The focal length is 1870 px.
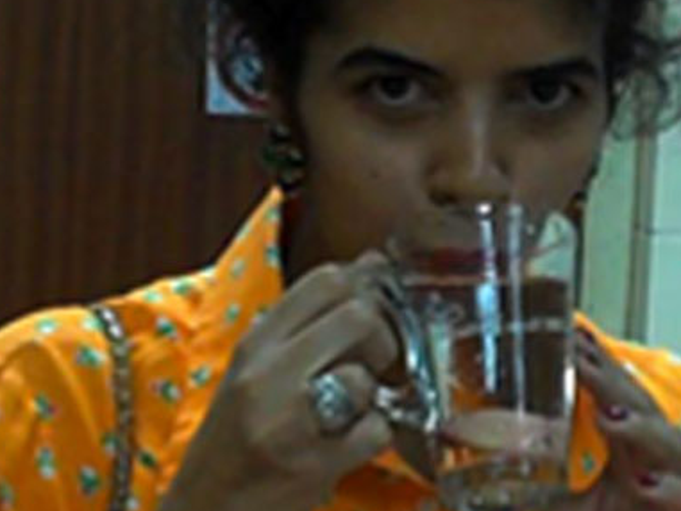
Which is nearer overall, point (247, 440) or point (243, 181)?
point (247, 440)

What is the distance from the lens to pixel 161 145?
7.64 feet

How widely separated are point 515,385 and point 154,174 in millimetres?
1522

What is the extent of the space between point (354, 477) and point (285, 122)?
185 millimetres

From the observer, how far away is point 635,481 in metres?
0.90

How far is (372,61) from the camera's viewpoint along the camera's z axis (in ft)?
2.94

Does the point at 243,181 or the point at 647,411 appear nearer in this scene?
the point at 647,411

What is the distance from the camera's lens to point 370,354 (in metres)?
0.80

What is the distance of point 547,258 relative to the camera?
0.86m

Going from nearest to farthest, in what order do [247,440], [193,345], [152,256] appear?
[247,440], [193,345], [152,256]

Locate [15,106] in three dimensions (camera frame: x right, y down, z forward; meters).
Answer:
(-0.40, -0.18, 2.33)

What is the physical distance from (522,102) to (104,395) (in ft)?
0.82

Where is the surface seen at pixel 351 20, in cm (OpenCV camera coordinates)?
(1, -11, 91)

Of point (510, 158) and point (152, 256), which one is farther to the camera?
point (152, 256)

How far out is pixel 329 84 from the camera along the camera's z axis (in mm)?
913

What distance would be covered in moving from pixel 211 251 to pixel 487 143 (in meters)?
1.46

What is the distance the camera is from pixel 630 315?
89.7 inches

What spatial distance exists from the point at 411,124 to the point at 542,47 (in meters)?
0.07

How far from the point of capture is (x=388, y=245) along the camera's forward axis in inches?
33.5

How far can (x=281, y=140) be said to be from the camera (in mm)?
968

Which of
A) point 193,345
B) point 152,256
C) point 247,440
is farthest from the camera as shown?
point 152,256

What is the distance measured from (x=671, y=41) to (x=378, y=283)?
0.34 meters

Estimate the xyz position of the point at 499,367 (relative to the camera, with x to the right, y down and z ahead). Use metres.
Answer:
(0.07, 0.05, 0.85)
